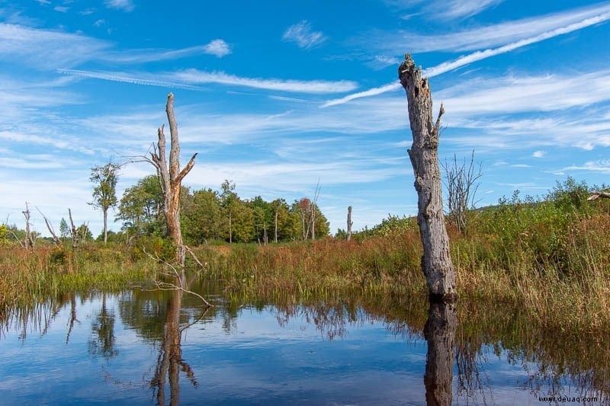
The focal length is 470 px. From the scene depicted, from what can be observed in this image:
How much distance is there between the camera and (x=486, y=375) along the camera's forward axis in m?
5.39

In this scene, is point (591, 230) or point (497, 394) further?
point (591, 230)

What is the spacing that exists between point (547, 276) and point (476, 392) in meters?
4.85

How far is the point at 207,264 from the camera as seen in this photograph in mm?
19203

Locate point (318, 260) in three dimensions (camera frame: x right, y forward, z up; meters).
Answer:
(0.41, 14.49, -1.76)

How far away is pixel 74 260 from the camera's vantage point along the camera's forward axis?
628 inches

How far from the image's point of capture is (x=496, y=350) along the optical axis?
21.0 feet

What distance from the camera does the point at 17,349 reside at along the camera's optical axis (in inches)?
269

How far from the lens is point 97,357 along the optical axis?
6.34 meters

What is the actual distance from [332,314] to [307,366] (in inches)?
133

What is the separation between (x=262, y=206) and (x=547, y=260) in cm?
6716

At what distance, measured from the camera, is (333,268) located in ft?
45.3

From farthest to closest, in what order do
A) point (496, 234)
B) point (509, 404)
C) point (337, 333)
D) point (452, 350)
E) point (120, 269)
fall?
point (120, 269), point (496, 234), point (337, 333), point (452, 350), point (509, 404)

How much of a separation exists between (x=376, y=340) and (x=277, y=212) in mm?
63163

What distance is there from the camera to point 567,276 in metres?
9.77

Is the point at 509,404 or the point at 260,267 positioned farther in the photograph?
the point at 260,267

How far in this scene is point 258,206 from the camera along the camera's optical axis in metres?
74.6

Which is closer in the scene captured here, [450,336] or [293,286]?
[450,336]

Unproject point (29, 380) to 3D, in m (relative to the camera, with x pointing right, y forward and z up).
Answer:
(-3.18, 5.42, -2.05)

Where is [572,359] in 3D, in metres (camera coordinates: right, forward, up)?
(3.22, 5.67, -1.89)

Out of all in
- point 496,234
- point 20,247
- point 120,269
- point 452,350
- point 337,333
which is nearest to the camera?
point 452,350

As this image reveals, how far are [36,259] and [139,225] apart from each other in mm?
46182

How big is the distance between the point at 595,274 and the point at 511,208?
25.6 feet
